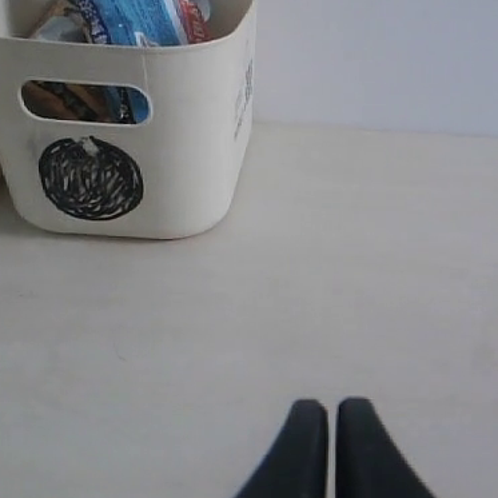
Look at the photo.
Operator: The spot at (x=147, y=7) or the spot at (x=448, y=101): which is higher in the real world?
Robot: The spot at (x=147, y=7).
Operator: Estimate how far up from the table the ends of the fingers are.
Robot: 6.8 in.
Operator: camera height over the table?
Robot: 10.5 in.
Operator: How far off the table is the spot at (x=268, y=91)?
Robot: 1.3 in.
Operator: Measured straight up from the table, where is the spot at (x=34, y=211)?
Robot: 0.8 in.
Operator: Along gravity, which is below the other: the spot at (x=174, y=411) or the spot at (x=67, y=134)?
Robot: The spot at (x=174, y=411).
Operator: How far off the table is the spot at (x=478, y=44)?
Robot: 3.6 in.
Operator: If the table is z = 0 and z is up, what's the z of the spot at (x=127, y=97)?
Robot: 3.8 in.
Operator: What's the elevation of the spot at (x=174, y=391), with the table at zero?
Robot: 0.0 in.
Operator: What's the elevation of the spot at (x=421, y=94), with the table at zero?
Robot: 1.6 in.
